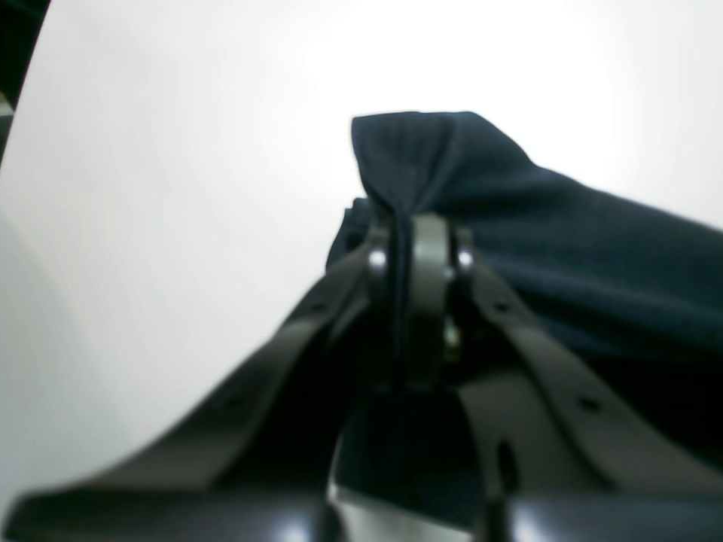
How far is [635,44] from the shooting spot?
0.20m

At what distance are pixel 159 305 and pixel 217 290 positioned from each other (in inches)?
1.29

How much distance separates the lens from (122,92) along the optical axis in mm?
276

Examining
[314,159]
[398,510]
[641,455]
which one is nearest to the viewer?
[641,455]

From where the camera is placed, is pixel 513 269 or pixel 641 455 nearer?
pixel 641 455

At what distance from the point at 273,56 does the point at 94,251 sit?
15.1 centimetres

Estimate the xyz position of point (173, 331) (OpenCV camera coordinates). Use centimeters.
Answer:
(-9.4, 3.1, 22.0)

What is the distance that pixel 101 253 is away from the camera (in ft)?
0.81

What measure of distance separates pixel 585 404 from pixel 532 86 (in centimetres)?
19.4

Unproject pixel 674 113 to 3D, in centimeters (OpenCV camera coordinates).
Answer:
(15.3, -7.7, 18.2)

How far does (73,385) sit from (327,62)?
220 mm

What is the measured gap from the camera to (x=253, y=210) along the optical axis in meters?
0.23

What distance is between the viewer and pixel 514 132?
0.655 ft

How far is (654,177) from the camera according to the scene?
0.582ft

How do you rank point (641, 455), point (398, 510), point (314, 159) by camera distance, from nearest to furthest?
point (641, 455), point (398, 510), point (314, 159)

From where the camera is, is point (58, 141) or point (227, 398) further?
point (58, 141)

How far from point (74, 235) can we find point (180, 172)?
0.233ft

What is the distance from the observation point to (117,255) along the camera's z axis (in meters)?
0.24

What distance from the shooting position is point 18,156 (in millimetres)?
284

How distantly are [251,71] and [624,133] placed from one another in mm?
211

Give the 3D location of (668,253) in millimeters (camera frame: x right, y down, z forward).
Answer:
(129, -8, 157)

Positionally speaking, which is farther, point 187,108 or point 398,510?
point 187,108

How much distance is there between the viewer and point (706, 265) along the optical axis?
0.499 ft
